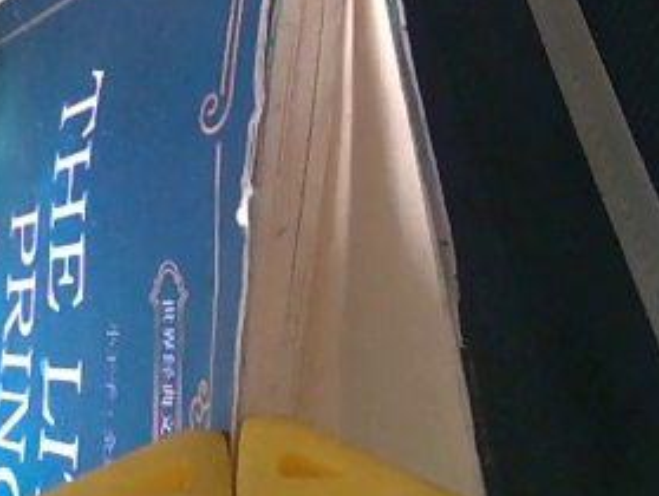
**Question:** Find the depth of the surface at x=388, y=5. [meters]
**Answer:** Approx. 0.107 meters

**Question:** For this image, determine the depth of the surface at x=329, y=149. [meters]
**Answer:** Approx. 0.103 meters

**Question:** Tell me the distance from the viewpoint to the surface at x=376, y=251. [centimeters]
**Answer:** Approx. 10.5 centimeters

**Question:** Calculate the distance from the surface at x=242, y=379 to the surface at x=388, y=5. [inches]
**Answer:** Approx. 1.8 inches

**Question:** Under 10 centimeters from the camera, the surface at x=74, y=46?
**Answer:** Nope

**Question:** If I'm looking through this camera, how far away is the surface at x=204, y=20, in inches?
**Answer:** Approx. 4.3 inches

